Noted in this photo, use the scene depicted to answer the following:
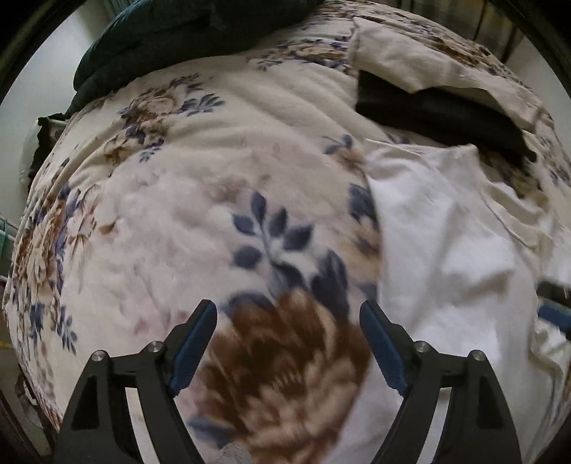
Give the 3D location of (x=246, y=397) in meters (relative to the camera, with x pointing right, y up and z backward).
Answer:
(-0.031, -0.117, -0.127)

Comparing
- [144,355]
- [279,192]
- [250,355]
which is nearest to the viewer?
[144,355]

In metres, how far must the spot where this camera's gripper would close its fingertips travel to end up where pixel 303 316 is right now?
0.029

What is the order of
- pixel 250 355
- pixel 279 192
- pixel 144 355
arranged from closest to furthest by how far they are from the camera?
pixel 144 355
pixel 250 355
pixel 279 192

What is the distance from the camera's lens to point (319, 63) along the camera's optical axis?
0.259 meters

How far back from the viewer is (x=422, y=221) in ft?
0.533

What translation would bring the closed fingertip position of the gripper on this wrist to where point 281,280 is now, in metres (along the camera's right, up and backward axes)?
(-0.005, 0.005, -0.028)

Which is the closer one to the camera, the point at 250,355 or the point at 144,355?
the point at 144,355

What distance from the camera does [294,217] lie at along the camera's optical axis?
175 millimetres

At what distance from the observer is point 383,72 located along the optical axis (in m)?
0.180

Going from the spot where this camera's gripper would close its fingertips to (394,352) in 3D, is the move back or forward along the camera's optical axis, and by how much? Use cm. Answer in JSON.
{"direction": "back", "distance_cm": 5.9}

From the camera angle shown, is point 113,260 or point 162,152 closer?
point 113,260

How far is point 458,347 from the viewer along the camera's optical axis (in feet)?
0.385

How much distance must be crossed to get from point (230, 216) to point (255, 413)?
0.161 metres

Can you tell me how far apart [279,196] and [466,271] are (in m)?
0.176

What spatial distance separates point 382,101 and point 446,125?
8.7 cm

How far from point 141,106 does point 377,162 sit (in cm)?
37.8

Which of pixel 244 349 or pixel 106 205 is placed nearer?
pixel 244 349

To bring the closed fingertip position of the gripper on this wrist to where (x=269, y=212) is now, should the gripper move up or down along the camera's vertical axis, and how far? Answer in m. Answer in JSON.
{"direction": "up", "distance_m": 0.056}

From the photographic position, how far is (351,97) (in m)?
0.225

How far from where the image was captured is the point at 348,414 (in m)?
0.118

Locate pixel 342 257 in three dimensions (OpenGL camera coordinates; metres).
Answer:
(0.041, -0.014, -0.161)

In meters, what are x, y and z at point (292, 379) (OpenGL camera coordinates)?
(0.003, -0.100, -0.132)

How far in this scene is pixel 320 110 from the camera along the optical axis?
0.220 meters

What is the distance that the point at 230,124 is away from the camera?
220mm

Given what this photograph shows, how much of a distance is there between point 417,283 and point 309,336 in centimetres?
9.0

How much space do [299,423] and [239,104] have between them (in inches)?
13.21
